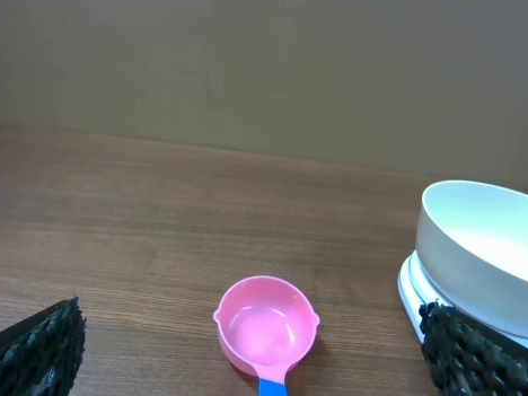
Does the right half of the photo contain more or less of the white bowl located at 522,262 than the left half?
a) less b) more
b
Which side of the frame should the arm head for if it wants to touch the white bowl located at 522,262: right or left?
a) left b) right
b
